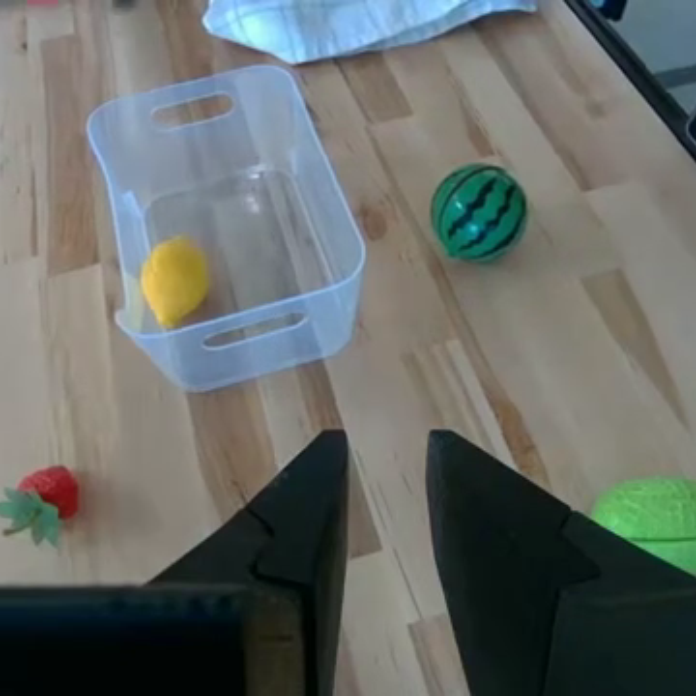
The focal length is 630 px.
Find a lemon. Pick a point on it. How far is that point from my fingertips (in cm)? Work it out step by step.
Where the fingertips would meet: at (399, 464), depth: about 11.0 cm
Lemon: at (173, 281), depth: about 39.3 cm
Forward = object depth - fingertip depth = 39.3 - 11.0 = 28.3 cm
Right of the fingertips: about -11.6 cm
Down from the fingertips: about -6.5 cm
Distance = sqrt(forward^2 + right^2 + down^2) = sqrt(28.3^2 + (-11.6)^2 + (-6.5)^2) = 31.3 cm
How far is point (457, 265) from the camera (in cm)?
43.2
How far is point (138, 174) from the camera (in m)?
0.464
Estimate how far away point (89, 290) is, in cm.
43.7
